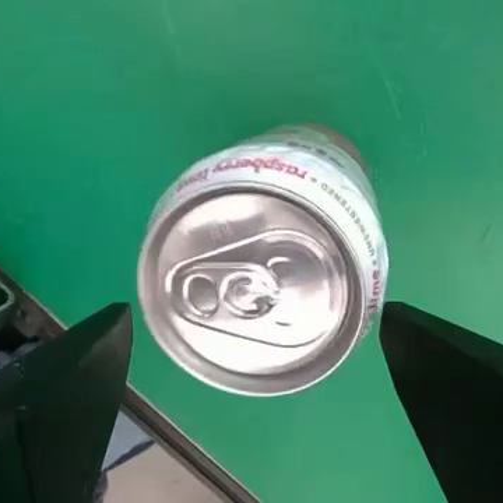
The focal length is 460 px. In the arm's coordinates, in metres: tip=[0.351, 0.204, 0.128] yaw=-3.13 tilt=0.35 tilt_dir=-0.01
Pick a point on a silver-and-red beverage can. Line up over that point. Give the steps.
Silver-and-red beverage can: pixel (261, 273)
Where the gripper would land: (270, 322)
Error right in the image ≈ -0.003 m
Error up in the image ≈ 0.013 m
Image right, in the arm's axes = (cos(yaw), sin(yaw)) = (cos(-3.13), sin(-3.13)) = (-1.000, -0.012)
Image up, in the arm's axes = (-sin(yaw), cos(yaw)) = (0.012, -1.000)
Move = error right × image right + error up × image up = -0.003 × (-1.000, -0.012) + 0.013 × (0.012, -1.000) = (0.003, -0.013) m
Goal = tip + move = (0.351, 0.204) + (0.003, -0.013) = (0.354, 0.191) m
Distance to move = √(0.003² + (-0.013)²) = 0.013 m
Already lined up (within 0.02 m)? 0.013 < 0.02, so yes
